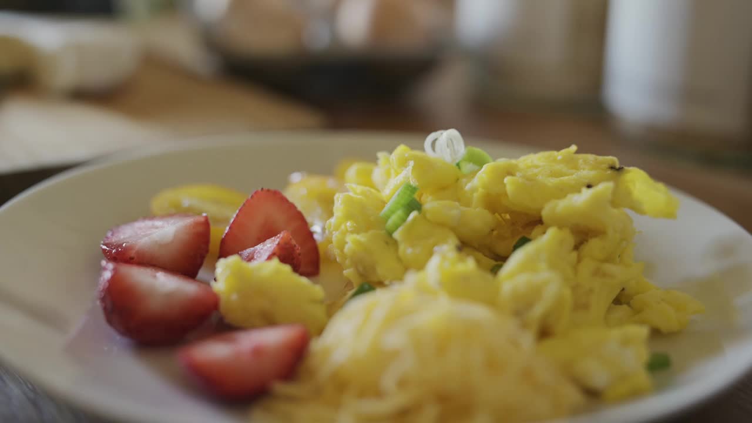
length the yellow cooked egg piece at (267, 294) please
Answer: Roughly 3.4 centimetres at its longest.
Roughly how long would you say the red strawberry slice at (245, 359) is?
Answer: Probably 3.3 centimetres.
